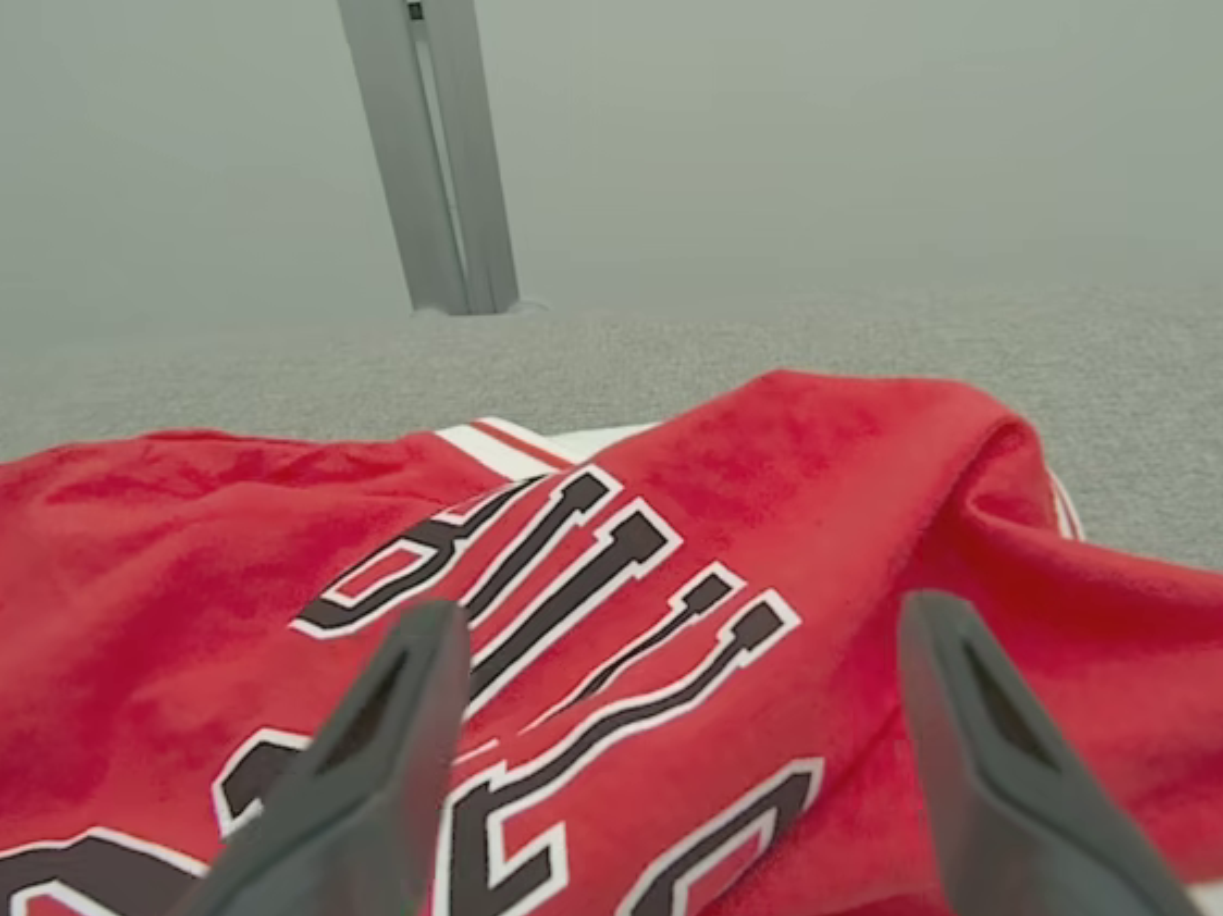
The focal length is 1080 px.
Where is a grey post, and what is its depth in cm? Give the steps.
Location: (408, 51)
Edge pixels: (349, 48), (475, 22)
Size in pixels = √((475 - 349)² + (48 - 22)²) = 129 px
True size ≈ 7.7 cm
Distance = focal length × true size / size in pixels = 1080 × 7.7 / 129 = 64.5 cm
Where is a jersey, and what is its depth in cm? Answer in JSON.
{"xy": [11, 634], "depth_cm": 23.5}
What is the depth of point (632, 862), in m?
0.148
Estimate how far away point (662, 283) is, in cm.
71.7
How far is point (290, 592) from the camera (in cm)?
23.9
